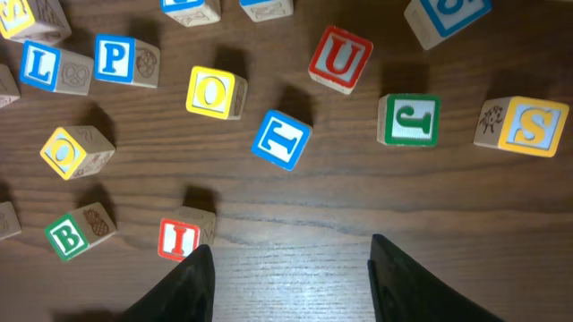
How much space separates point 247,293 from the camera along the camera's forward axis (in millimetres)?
236

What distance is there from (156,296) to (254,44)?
7.28 inches

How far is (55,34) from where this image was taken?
22.2cm

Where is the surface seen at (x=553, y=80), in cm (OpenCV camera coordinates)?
(17.2, -5.0, 18.3)

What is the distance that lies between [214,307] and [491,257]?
0.215 metres

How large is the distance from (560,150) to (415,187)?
92mm

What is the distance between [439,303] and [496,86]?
187 mm

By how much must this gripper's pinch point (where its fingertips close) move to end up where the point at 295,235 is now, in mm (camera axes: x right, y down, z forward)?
(9, 24, 128)

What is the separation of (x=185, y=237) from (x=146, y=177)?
0.067 m

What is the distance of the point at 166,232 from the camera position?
0.674ft

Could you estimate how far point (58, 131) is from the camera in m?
0.209

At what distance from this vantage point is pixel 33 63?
0.205 meters

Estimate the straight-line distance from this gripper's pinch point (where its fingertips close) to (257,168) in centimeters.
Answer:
13.1

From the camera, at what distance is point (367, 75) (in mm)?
200

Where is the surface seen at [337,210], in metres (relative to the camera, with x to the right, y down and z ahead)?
(0.040, 0.038, 0.216)

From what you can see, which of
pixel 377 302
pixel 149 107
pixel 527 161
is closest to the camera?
pixel 377 302

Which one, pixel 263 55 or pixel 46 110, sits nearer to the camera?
pixel 263 55

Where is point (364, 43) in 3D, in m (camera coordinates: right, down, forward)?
(0.048, -0.068, 0.169)

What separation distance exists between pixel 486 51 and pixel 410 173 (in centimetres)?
9.2

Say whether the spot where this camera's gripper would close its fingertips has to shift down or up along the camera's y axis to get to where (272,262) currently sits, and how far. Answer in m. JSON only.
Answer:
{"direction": "down", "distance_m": 0.046}

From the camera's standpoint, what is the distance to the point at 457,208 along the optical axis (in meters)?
0.202

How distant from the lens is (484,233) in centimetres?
20.1

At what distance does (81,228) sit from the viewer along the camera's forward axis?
0.218m

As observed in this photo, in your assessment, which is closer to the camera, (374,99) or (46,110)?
(374,99)

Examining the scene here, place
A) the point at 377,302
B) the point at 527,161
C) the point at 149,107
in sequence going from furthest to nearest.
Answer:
the point at 149,107
the point at 527,161
the point at 377,302

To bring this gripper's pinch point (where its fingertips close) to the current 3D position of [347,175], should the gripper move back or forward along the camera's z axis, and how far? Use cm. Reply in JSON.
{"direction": "forward", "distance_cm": 11.6}

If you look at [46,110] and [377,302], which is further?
[46,110]
